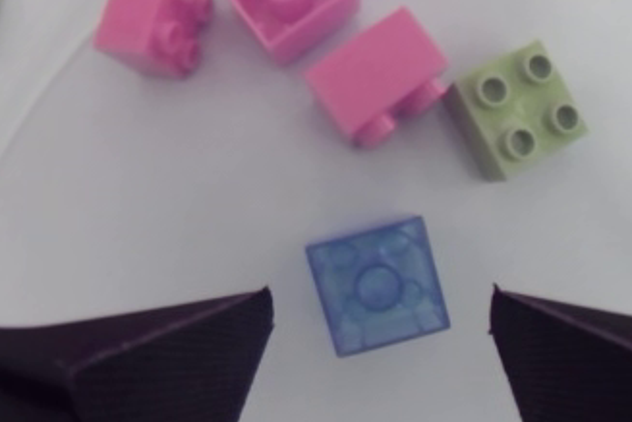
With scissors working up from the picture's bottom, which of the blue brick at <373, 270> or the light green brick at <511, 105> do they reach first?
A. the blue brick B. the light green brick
A

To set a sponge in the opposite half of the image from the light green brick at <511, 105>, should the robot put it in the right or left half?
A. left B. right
A

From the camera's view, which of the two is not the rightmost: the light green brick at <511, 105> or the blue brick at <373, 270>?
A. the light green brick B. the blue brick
B

